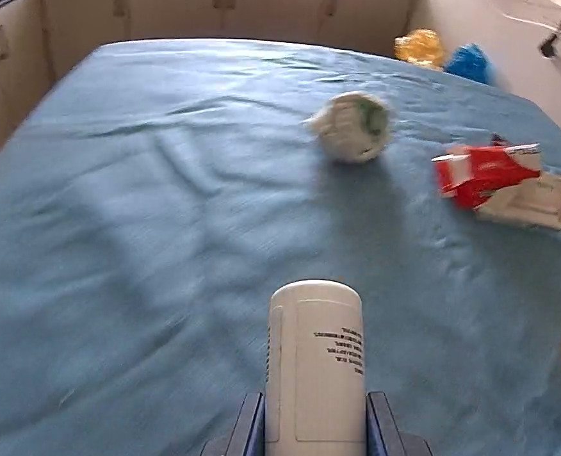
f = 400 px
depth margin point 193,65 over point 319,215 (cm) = 17.5
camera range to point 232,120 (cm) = 34.2
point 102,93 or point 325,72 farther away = point 325,72
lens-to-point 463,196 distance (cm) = 28.0
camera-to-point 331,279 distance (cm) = 22.1
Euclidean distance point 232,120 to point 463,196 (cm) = 20.5
